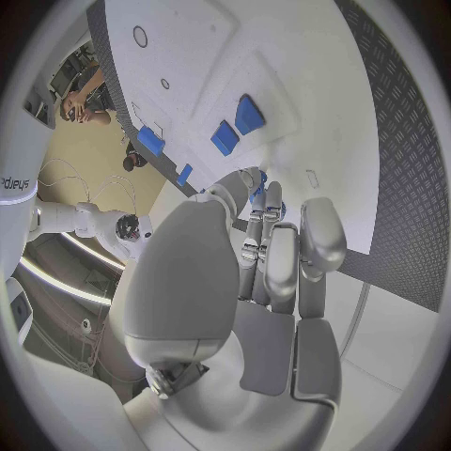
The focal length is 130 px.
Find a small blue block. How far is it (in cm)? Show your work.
Position in the image: (225, 138)
Endpoints: (216, 130), (233, 147)
Apparent size = sqrt((233 - 216)^2 + (147 - 130)^2) = 24 px
Physical size ≈ 2.1 cm
Distance from the camera = focal length * physical size / apparent size = 130 * 2.1 / 24 = 11.4 cm
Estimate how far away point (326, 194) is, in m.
0.11
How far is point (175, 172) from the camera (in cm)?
43.9
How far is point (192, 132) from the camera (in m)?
0.16
